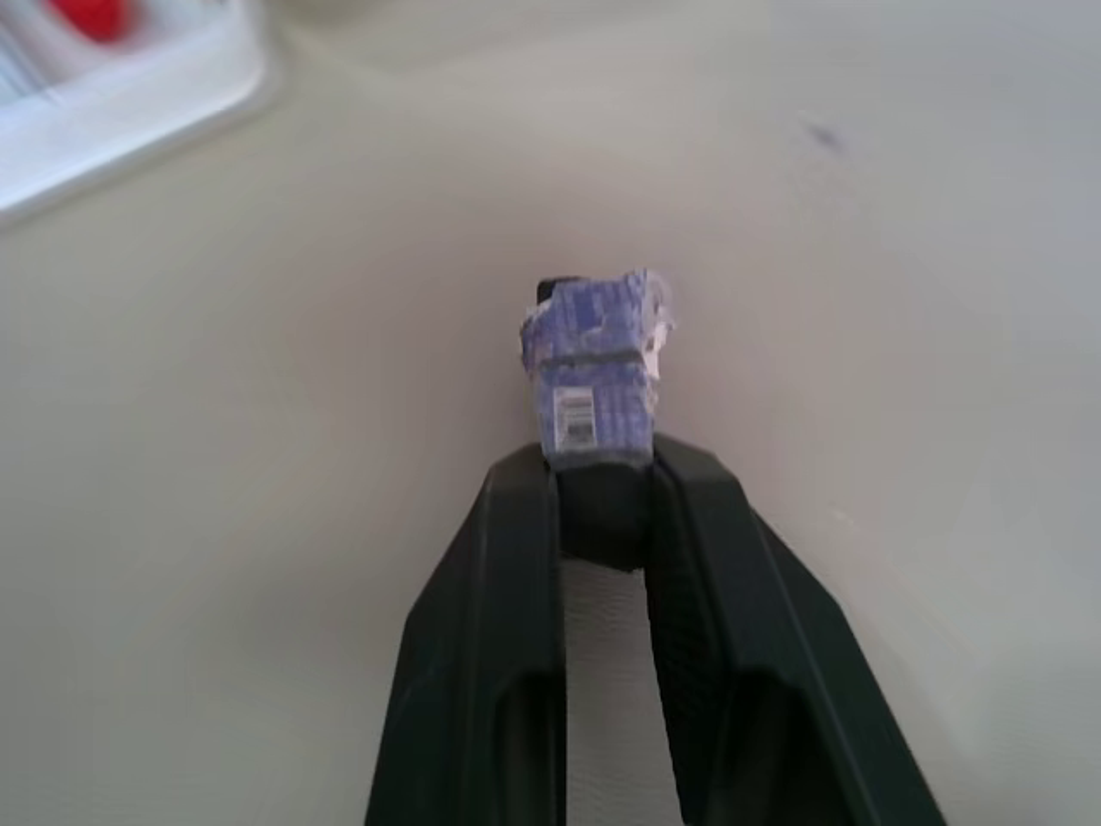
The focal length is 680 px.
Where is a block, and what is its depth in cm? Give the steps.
Position in the image: (594, 370)
Edge pixels: (527, 373), (658, 367)
Size in pixels = √((658 − 527)² + (373 − 367)²) = 131 px
True size ≈ 1.8 cm
Distance from the camera = focal length × true size / size in pixels = 680 × 1.8 / 131 = 9.3 cm
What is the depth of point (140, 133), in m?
0.149
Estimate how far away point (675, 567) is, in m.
0.071
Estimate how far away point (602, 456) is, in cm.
8.6
